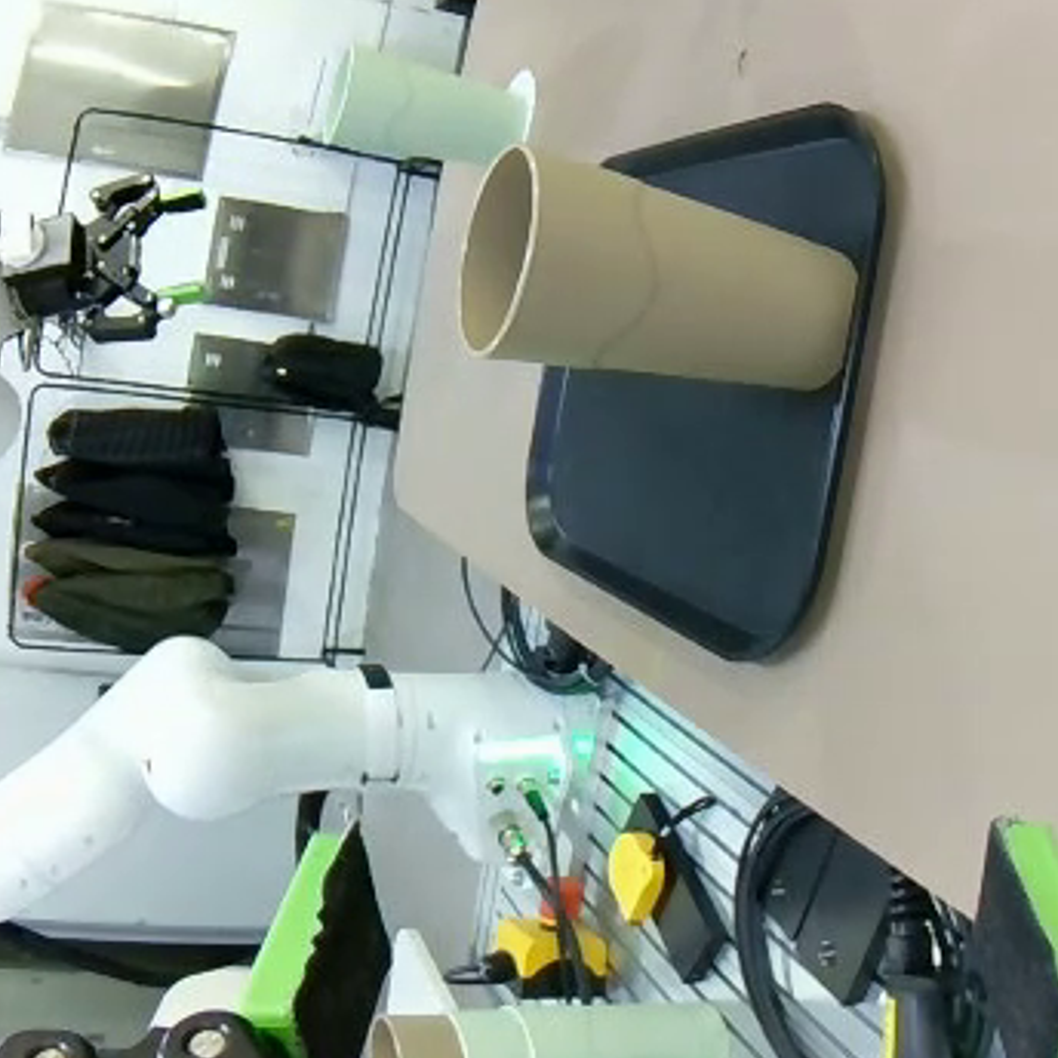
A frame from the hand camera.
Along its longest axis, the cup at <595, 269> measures 6.6 inches.
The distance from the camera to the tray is 23.5 inches.
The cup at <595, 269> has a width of 2.8 inches.
